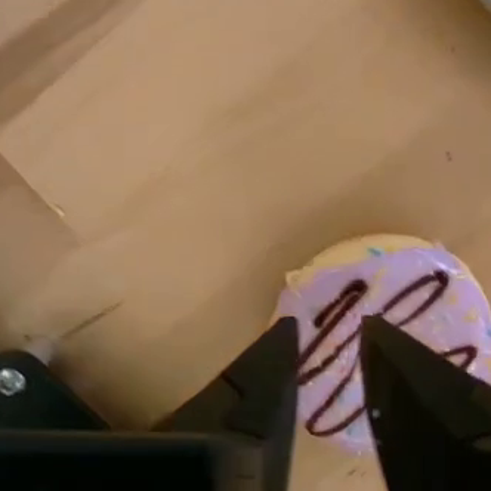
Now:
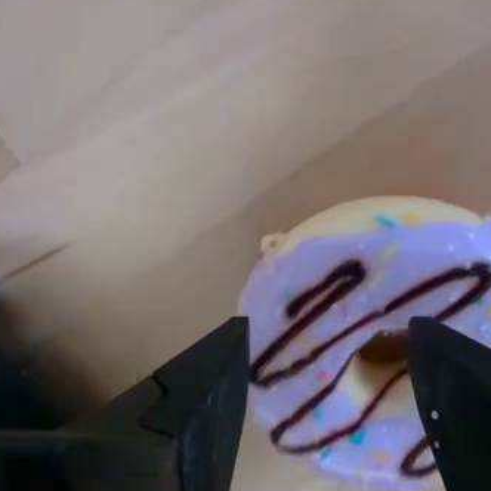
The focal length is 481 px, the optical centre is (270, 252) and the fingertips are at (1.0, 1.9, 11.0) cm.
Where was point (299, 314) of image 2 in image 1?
[324, 322]
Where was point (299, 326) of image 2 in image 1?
[326, 330]
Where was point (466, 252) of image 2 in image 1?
[429, 264]
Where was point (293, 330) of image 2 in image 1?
[322, 335]
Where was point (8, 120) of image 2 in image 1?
[73, 209]
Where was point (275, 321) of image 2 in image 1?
[309, 329]
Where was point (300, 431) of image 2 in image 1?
[331, 415]
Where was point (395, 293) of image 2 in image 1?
[388, 298]
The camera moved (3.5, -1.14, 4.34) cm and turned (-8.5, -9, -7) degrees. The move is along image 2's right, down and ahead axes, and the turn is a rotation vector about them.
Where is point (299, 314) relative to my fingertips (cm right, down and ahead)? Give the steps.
Same point in image 1: (324, 322)
Lens distortion: small
Corrected for the turn = (324, 322) rotated by (8.5, 9, 7) degrees = (397, 262)
Disparity in x = 397 - 299 = 98 px
Pixels from centre = 397 - 270 = 127 px
Depth = (focal length * move right - pixels from centre * move ahead) / disparity = (481 * 3.5 - 127 * 4.34) / 98 = (1683.5 - 551.18) / 98 = 1132.32 / 98 = 11.6 cm
Right of the camera = (x - centre x) * depth / focal length = (299 - 270) * 11.6 / 481 = 0.7 cm
Down from the camera = (y - centre y) * depth / focal length = (314 - 252) * 11.6 / 481 = 1.5 cm
Offset = (right, down, depth) - fingertips = (0.7, 1.5, 11.6) - (1.0, 1.9, 11.0) = (-0.3, -0.4, 0.6) cm
Would the fingertips close on that exact spot? maybe
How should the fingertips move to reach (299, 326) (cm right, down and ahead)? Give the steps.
Same point in image 1: (326, 330)
Lens distortion: small
Corrected for the turn = (326, 330) rotated by (8.5, 9, 7) degrees = (397, 270)
Disparity in x = 397 - 299 = 98 px
Pixels from centre = 397 - 270 = 127 px
Depth = (focal length * move right - pixels from centre * move ahead) / disparity = (481 * 3.5 - 127 * 4.34) / 98 = (1683.5 - 551.18) / 98 = 1132.32 / 98 = 11.6 cm
Right of the camera = (x - centre x) * depth / focal length = (299 - 270) * 11.6 / 481 = 0.7 cm
Down from the camera = (y - centre y) * depth / focal length = (326 - 252) * 11.6 / 481 = 1.8 cm
Offset = (right, down, depth) - fingertips = (0.7, 1.8, 11.6) - (1.0, 1.9, 11.0) = (-0.3, -0.1, 0.6) cm
Would the fingertips close on that exact spot? maybe
